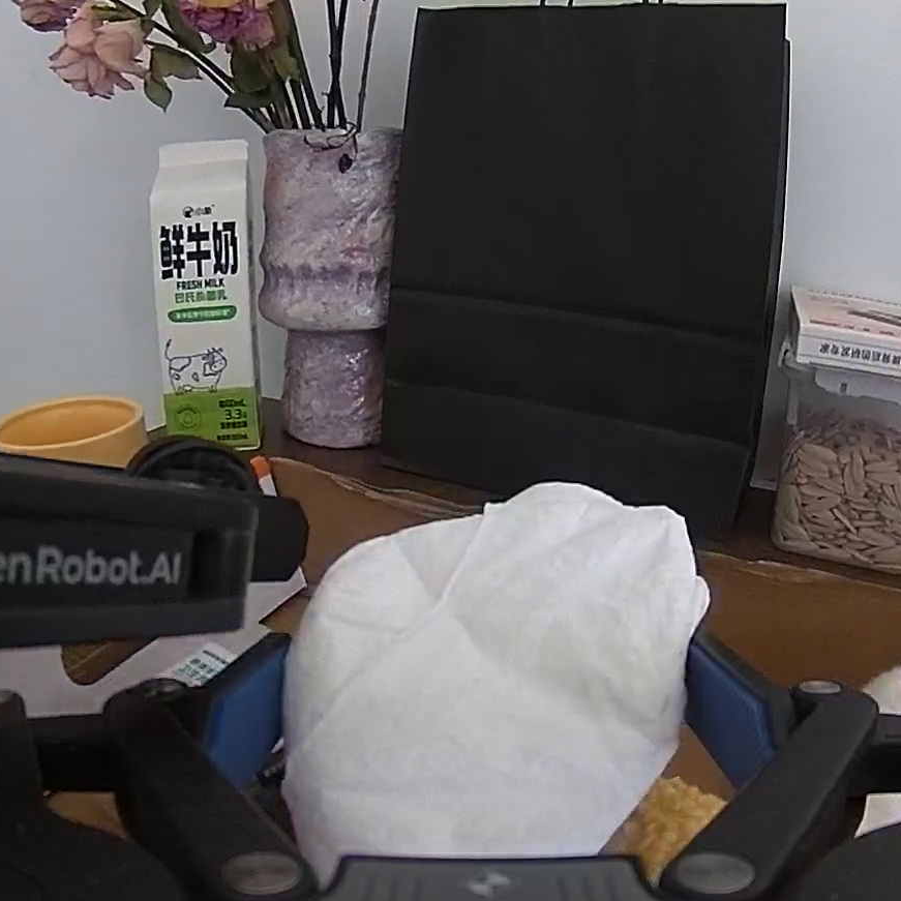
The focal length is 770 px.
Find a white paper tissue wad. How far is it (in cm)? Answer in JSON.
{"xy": [490, 650], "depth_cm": 11.7}
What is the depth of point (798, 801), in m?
0.067
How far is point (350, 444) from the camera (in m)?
0.585
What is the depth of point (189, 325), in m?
0.528
